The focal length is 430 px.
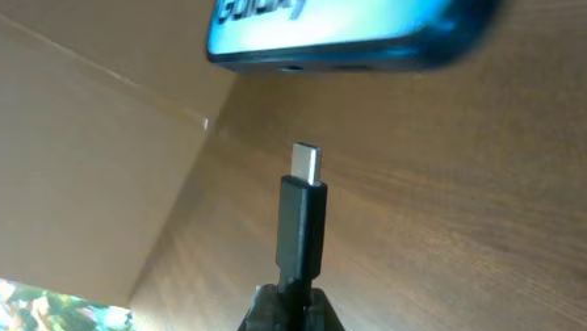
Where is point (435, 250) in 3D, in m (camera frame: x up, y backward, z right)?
(-0.063, -0.318, 0.106)

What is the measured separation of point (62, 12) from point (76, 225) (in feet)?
1.194

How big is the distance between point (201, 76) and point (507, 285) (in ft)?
2.148

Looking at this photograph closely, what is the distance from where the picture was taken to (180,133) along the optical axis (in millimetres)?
803

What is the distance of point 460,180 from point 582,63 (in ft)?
0.374

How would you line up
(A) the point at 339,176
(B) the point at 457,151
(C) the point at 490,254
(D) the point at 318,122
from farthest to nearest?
(D) the point at 318,122
(A) the point at 339,176
(B) the point at 457,151
(C) the point at 490,254

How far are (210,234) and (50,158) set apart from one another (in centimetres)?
31.7

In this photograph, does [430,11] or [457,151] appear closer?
[430,11]

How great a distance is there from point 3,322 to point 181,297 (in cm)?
180.5

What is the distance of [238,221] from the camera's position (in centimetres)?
59.3

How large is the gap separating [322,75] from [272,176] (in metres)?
0.151

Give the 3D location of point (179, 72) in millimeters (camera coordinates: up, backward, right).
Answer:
(169, -775, -208)

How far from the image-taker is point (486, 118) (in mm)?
328

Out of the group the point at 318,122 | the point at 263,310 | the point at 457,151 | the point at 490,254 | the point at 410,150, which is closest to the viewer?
the point at 263,310

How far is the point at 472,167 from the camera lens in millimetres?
321

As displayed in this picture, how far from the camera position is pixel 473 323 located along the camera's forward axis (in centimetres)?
27.5

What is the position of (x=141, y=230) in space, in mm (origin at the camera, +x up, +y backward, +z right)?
(-123, -817, -289)

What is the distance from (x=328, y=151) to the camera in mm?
482

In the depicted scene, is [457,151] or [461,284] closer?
[461,284]

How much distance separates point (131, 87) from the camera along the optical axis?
747 millimetres

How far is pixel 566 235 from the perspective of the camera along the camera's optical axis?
249 mm

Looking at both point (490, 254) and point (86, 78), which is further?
point (86, 78)

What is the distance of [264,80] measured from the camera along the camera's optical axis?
0.719 meters
